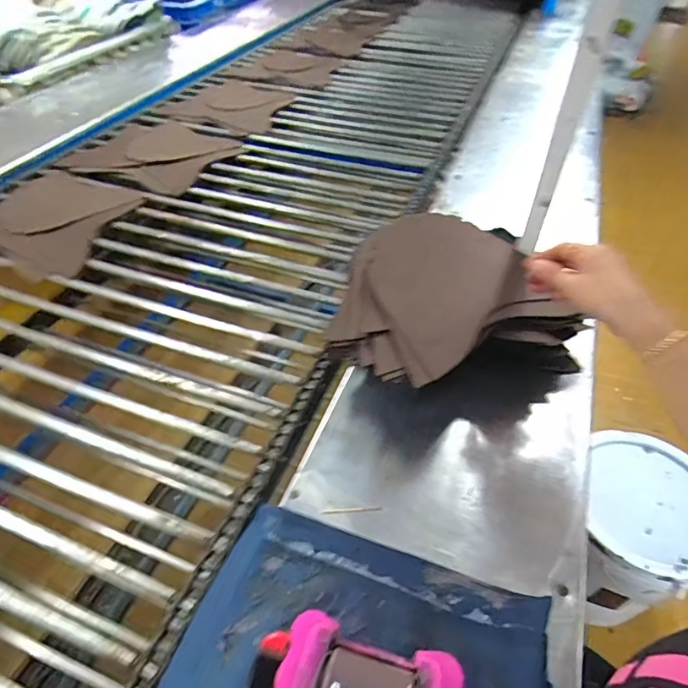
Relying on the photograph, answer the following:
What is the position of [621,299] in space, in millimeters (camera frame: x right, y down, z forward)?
(260, -42, 460)

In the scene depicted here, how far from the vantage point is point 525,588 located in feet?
1.49

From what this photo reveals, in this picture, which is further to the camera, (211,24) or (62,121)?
(211,24)

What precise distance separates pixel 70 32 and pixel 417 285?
144.9 centimetres

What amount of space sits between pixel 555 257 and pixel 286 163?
72.3 centimetres

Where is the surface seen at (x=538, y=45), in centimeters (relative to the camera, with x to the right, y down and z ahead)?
(66.4, -101.8, 167.2)

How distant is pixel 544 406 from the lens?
0.60 metres

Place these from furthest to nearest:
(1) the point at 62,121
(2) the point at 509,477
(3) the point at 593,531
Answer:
1. (1) the point at 62,121
2. (3) the point at 593,531
3. (2) the point at 509,477

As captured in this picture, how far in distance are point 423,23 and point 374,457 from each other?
5.907 ft

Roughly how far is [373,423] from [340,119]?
958 millimetres

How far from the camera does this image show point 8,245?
85.0cm

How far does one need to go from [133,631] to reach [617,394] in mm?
1532

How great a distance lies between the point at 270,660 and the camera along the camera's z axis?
32.9 centimetres

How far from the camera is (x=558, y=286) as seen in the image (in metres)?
0.50

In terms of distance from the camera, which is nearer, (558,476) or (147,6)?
(558,476)

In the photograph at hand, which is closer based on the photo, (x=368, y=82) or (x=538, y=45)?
(x=368, y=82)

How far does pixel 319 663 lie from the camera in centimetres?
30.1

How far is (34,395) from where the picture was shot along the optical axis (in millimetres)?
638

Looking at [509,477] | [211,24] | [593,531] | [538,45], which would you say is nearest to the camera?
[509,477]

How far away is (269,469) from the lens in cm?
56.1

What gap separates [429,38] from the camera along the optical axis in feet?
5.66

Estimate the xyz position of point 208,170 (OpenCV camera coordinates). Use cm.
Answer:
(-29.2, -37.3, 105.5)

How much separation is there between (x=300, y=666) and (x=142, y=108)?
4.581 ft
